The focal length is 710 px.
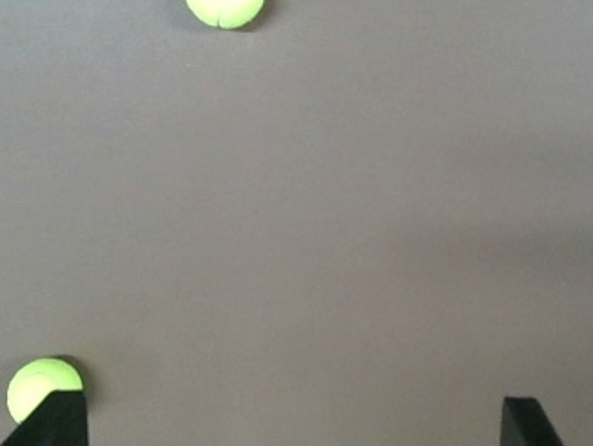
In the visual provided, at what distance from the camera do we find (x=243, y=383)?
0.720 metres

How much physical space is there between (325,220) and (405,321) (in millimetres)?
129

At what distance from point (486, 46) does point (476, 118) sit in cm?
6.7

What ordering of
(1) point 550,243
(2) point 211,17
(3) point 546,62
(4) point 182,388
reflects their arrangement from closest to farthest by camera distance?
1. (2) point 211,17
2. (3) point 546,62
3. (1) point 550,243
4. (4) point 182,388

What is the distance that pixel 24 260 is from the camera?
69.9 cm

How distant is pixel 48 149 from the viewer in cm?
67.0

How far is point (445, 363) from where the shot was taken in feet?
2.306

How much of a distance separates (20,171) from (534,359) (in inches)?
20.89

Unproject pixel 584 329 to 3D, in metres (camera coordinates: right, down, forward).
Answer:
(0.286, 0.105, 0.686)

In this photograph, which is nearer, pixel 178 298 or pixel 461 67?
pixel 461 67

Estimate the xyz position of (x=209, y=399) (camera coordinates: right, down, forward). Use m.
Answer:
(-0.086, 0.176, 0.726)

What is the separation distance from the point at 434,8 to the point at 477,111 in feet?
0.338

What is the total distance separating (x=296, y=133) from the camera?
25.74 inches

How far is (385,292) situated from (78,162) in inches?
12.49

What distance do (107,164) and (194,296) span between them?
0.152m

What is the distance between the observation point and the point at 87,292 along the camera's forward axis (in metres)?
0.704

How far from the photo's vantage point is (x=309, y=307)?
2.282 feet

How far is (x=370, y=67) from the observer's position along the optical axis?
0.635 m

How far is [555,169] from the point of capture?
649 mm

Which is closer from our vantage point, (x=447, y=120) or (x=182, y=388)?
(x=447, y=120)

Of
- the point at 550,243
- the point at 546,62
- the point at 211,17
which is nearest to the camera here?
the point at 211,17

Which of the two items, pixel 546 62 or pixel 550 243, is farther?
pixel 550 243

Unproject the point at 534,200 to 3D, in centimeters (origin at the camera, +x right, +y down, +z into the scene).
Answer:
(22.7, -2.2, 65.7)
